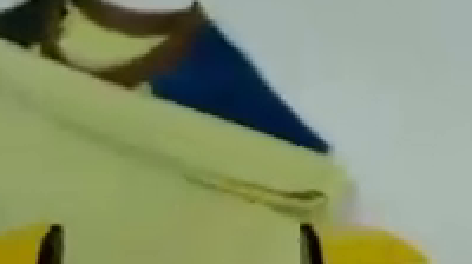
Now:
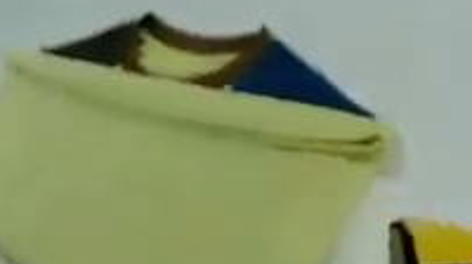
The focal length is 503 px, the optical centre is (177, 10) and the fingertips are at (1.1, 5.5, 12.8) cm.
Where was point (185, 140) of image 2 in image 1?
[89, 154]
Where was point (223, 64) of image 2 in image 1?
[146, 50]
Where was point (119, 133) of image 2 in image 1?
[32, 134]
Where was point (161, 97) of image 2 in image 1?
[72, 94]
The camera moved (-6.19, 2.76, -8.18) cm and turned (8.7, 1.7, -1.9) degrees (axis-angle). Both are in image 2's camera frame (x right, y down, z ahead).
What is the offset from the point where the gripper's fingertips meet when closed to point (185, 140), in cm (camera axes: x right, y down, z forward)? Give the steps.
In image 1: (89, 154)
Lens distortion: small
Corrected for the turn = (89, 154) rotated by (-8.7, -1.7, 1.9) degrees = (62, 239)
Disparity in x = 62 - 185 = -123 px
Pixels from centre = 62 - 177 = -115 px
Depth = (focal length × move right - pixels from centre × move ahead) / disparity = (503 × (-6.19) - (-115) × (-8.18)) / (-123) = (-3113.57 - 940.7) / (-123) = -4054.27 / (-123) = 33.0 cm
Right of the camera ≈ 0.5 cm
Down from the camera ≈ 8.7 cm
Offset = (right, down, depth) - fingertips = (0.5, 8.7, 33.0) - (1.1, 5.5, 12.8) = (-0.6, 3.2, 20.2) cm
Between the fingers? no
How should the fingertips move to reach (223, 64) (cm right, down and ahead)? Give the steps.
In image 1: (146, 50)
Lens distortion: small
Corrected for the turn = (146, 50) rotated by (-8.7, -1.7, 1.9) degrees = (127, 127)
Disparity in x = 127 - 223 = -96 px
Pixels from centre = 127 - 177 = -50 px
Depth = (focal length × move right - pixels from centre × move ahead) / disparity = (503 × (-6.19) - (-50) × (-8.18)) / (-96) = (-3113.57 - 409) / (-96) = -3522.57 / (-96) = 36.7 cm
Right of the camera = (x - centre x) × depth / focal length = (223 - 177) × 36.7 / 503 = 3.4 cm
Down from the camera = (y - centre y) × depth / focal length = (64 - 10) × 36.7 / 503 = 3.9 cm
Offset = (right, down, depth) - fingertips = (3.4, 3.9, 36.7) - (1.1, 5.5, 12.8) = (2.3, -1.6, 23.9) cm
Between the fingers? no
